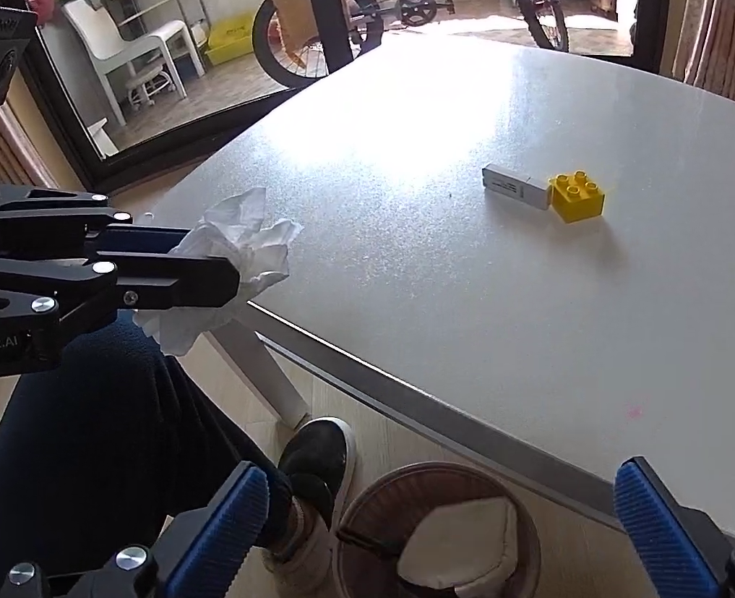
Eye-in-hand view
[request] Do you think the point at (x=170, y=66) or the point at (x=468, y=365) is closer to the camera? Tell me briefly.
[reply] the point at (x=468, y=365)
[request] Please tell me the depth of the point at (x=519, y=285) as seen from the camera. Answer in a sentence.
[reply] Its depth is about 268 mm.
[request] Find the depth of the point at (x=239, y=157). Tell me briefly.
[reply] Around 477 mm.
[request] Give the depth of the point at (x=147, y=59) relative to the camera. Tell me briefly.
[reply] Depth: 2284 mm.
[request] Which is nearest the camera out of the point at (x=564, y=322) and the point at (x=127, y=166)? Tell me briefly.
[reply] The point at (x=564, y=322), by the look of it.
